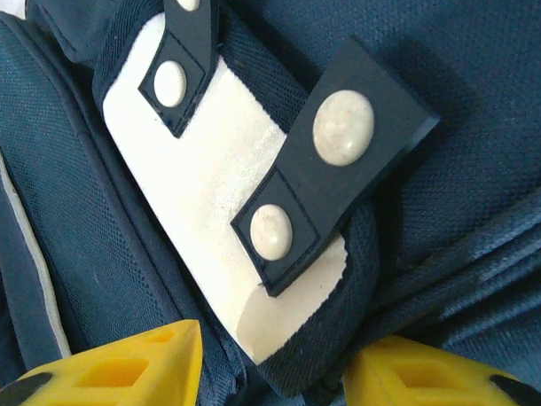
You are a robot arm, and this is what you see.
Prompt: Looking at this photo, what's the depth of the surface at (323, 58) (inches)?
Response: 3.1 inches.

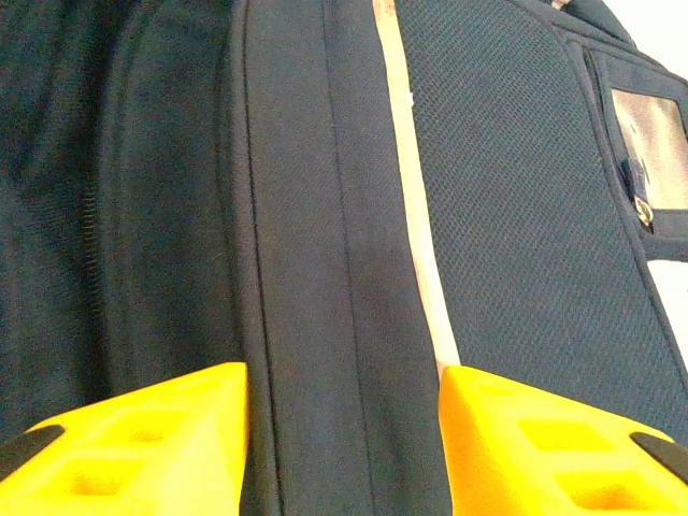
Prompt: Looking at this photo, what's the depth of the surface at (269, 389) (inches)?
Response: 3.7 inches.

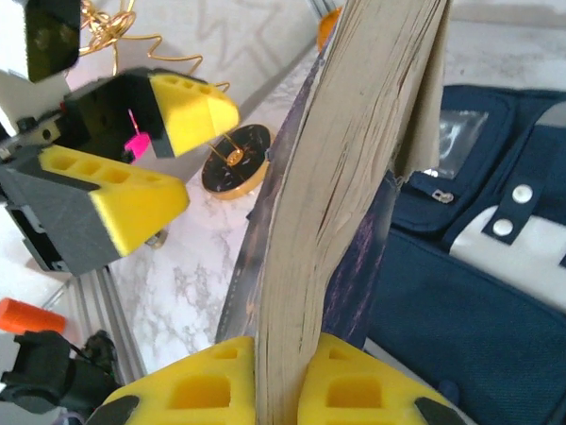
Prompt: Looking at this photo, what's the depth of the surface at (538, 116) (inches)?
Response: 13.6 inches.

